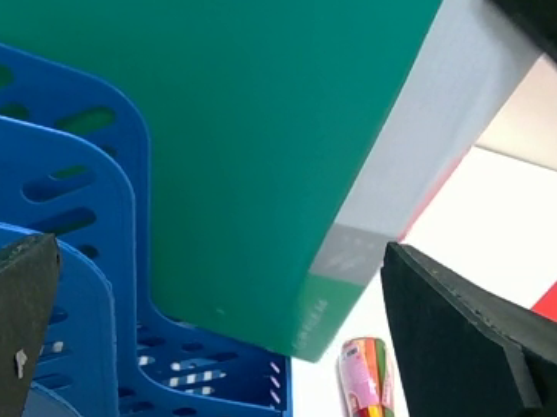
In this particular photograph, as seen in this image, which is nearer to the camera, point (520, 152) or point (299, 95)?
point (299, 95)

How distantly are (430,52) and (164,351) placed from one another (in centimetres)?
28.1

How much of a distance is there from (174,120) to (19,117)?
0.071 metres

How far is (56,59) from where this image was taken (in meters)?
0.250

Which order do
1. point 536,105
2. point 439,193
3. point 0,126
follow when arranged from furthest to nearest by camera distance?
point 536,105 → point 439,193 → point 0,126

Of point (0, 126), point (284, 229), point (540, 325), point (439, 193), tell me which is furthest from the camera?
point (439, 193)

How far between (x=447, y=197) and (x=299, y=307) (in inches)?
21.21

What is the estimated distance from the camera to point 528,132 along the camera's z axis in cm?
95.8

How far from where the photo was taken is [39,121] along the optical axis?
0.267 metres

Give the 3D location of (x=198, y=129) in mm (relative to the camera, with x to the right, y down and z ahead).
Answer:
(-36, -36, 271)

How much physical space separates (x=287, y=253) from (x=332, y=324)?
69 millimetres

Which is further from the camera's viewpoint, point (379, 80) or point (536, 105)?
point (536, 105)

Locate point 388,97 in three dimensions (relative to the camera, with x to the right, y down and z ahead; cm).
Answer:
(4.6, -4.7, 25.6)

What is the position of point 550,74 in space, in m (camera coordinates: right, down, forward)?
(0.391, -0.194, 0.884)

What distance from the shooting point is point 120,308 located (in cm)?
29.8

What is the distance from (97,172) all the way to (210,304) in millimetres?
155

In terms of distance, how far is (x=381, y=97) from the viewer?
0.839 ft

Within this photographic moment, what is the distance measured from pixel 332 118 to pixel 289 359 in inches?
8.11

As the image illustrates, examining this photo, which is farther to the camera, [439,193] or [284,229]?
[439,193]

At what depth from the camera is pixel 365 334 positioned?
62.1 centimetres

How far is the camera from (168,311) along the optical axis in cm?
38.5

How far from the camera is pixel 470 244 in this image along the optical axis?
787 millimetres

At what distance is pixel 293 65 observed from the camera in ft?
0.808
